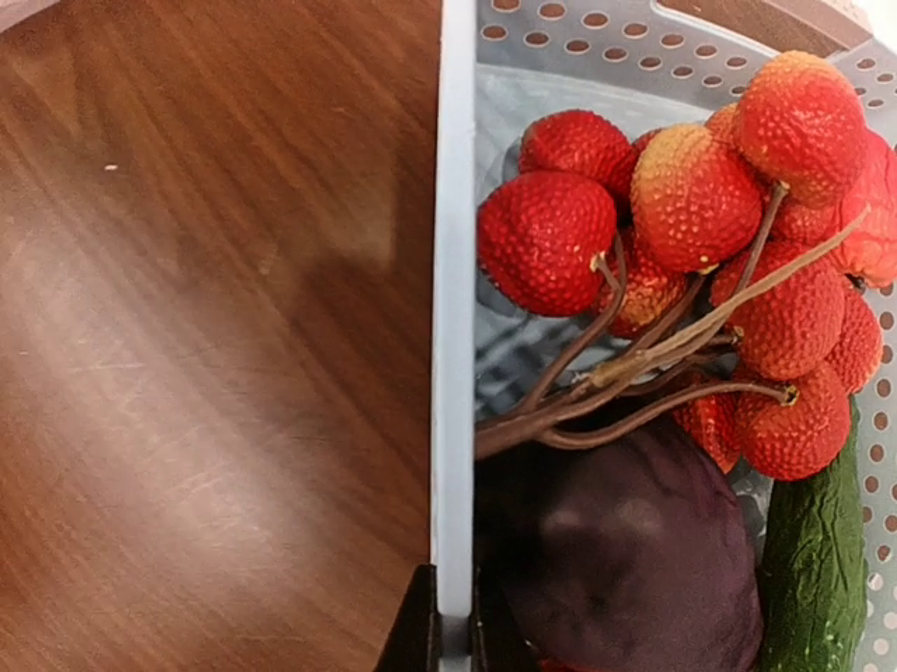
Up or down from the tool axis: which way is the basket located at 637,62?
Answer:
up
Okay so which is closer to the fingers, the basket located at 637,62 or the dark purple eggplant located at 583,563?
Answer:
the dark purple eggplant
